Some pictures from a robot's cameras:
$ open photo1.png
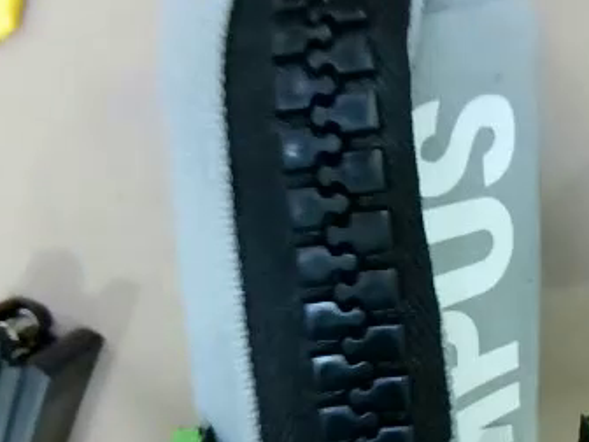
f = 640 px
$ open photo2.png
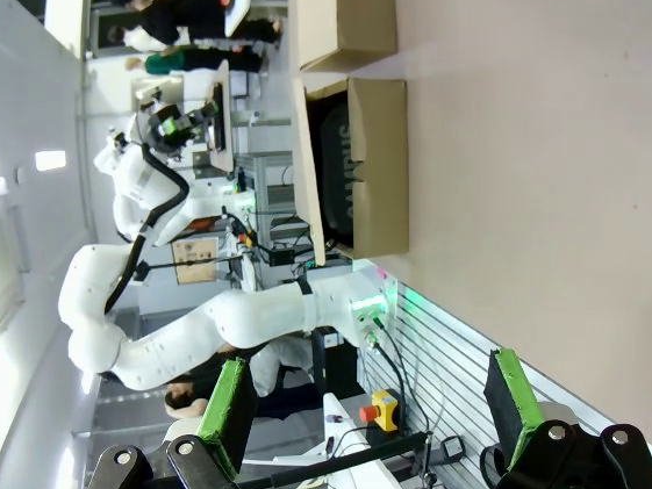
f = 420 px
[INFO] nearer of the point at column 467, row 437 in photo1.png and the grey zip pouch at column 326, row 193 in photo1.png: the grey zip pouch at column 326, row 193 in photo1.png
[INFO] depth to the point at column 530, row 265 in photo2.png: 0.37 m
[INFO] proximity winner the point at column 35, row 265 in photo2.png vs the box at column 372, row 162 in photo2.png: the box at column 372, row 162 in photo2.png
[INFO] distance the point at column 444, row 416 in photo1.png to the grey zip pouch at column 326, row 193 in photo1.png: 0.04 m
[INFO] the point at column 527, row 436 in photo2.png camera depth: 0.09 m
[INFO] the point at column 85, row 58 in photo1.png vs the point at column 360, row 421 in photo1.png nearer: the point at column 360, row 421 in photo1.png
